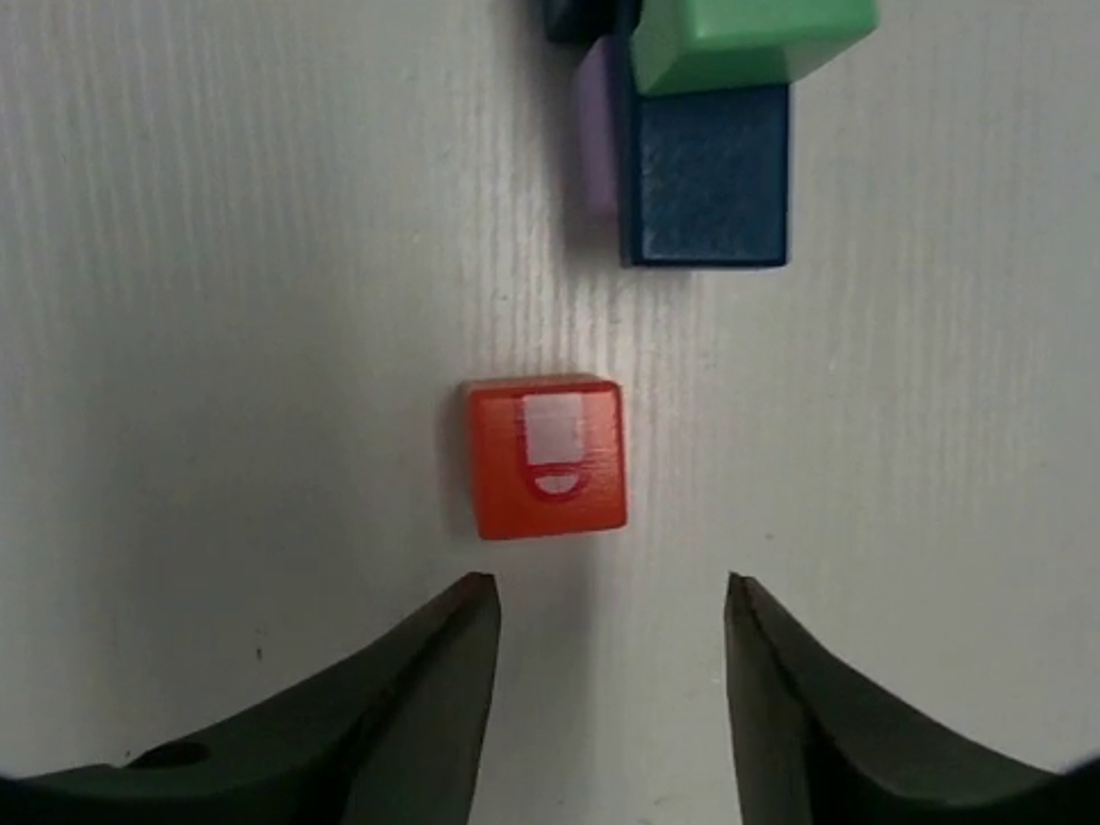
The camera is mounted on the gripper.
Prompt: Would you say the red block located at (547, 450) is wider than 0.05 m? Yes or no?
Response: No.

Prompt: From the camera's view, to reach the red block located at (547, 450), which way must the green block located at (741, 12) travel horizontally?
Response: Left.

Prompt: Should the green block located at (741, 12) go down or up in the frame in order to reach the red block located at (547, 450)?
Response: Down.

Prompt: What should the robot do to move the green block located at (741, 12) to where the blue block located at (704, 160) is? Give the distances along the camera's left/right, up/down and forward/back. (Unit: m)
Response: Left by 0.003 m, down by 0.008 m, forward by 0.032 m.

